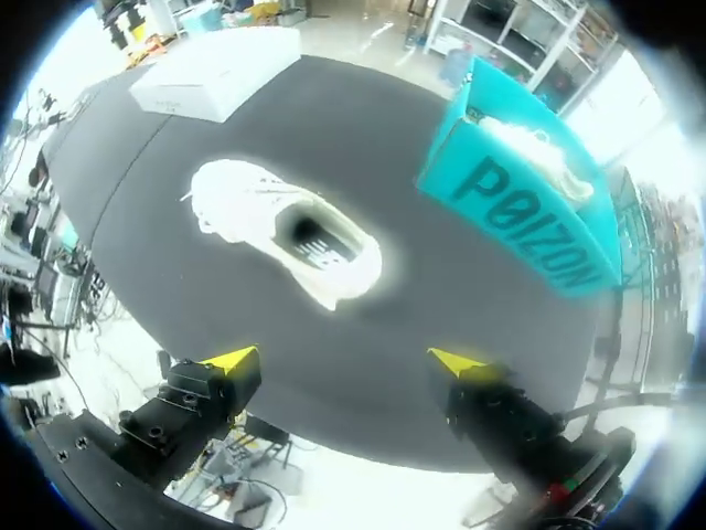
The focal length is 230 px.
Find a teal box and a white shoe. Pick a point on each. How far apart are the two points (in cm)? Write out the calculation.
Teal box: pixel (474, 173), depth ≈ 24.6 cm
White shoe: pixel (241, 203), depth ≈ 20.8 cm
Difference across the image ≈ 27.4 cm
Depth difference = 24.6 − 20.8 = 3.8 cm
Straight-line distance = √(difference across the image² + depth difference²) = √(27.4² + 3.8²) = 27.7 cm
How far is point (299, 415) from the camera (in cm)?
26.1
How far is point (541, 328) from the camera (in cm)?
30.9
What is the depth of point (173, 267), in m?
0.285
